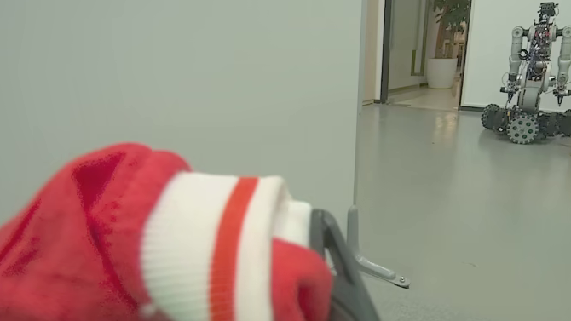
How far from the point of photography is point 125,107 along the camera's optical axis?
581 mm

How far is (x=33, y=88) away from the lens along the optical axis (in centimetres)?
49.0

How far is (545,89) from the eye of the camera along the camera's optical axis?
2.738 meters

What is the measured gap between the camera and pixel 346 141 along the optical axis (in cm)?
98.2

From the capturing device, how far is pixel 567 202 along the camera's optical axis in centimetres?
171.2

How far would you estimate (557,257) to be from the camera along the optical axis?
49.25 inches

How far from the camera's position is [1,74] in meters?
0.461

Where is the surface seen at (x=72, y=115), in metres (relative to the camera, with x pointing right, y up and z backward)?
(-0.268, 0.057, -0.528)

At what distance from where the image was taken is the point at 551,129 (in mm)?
2636

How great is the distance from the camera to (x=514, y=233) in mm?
1420
